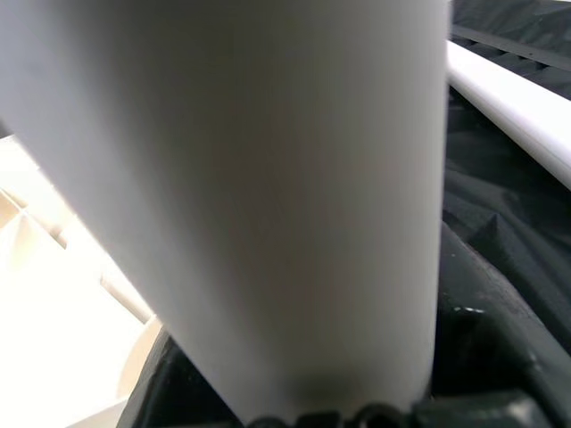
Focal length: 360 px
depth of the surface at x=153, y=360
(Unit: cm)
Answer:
Around 7.0 cm
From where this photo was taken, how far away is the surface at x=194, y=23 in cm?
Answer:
Around 4.0 cm
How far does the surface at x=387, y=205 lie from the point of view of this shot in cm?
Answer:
Around 5.5 cm
